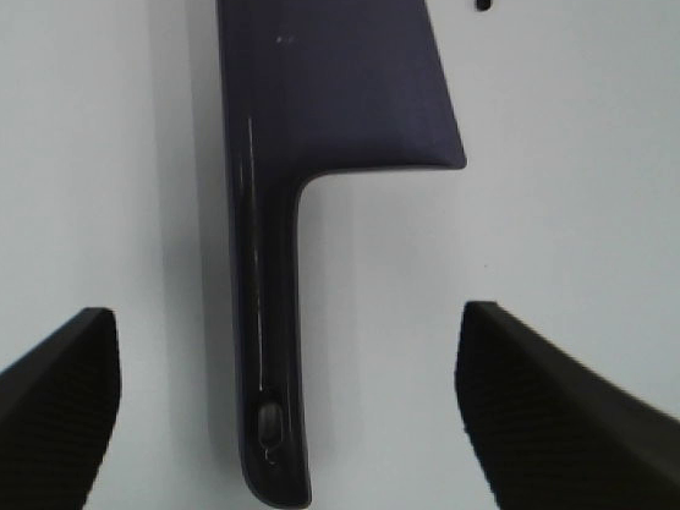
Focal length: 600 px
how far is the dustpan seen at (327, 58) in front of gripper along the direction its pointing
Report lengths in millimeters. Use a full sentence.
The along-axis distance from the fingertips to the dustpan seen at (327, 58) works out to 214 millimeters.
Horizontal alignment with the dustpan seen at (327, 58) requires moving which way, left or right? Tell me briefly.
The dustpan seen at (327, 58) lies to the gripper's right.
